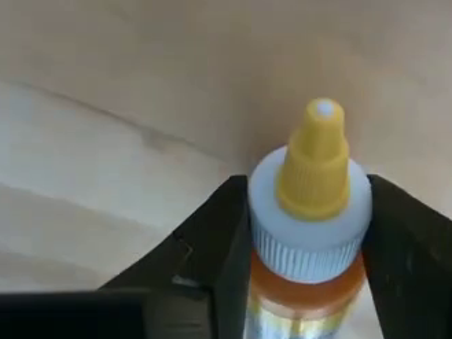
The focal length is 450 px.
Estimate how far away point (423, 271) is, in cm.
7.5
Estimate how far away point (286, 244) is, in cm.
9.2
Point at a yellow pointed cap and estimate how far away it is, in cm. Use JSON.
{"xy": [311, 183], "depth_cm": 8.9}
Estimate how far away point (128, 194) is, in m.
0.135
